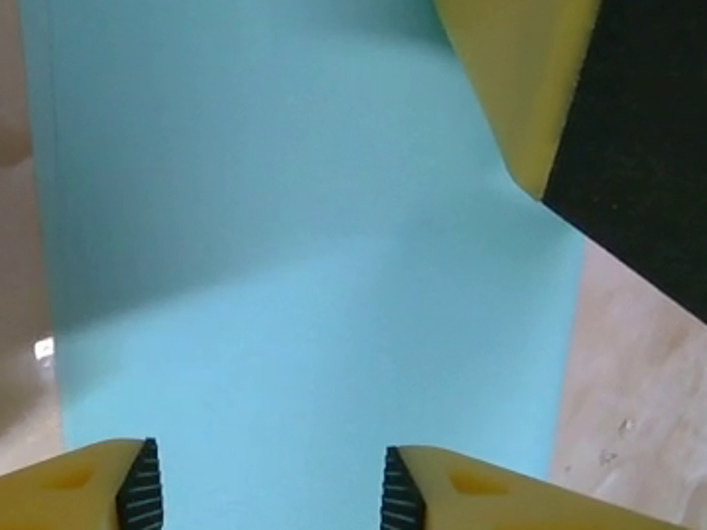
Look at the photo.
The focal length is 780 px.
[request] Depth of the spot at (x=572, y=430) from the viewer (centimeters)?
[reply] Estimated at 21.9 centimeters.
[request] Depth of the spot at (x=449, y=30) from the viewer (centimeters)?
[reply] Estimated at 11.8 centimeters.
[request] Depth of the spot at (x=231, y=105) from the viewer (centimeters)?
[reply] Estimated at 10.8 centimeters.
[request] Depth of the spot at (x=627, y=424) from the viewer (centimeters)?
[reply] Estimated at 24.5 centimeters.
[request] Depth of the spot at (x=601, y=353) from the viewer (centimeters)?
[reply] Estimated at 21.7 centimeters.
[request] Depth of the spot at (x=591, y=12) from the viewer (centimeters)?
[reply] Estimated at 8.6 centimeters.
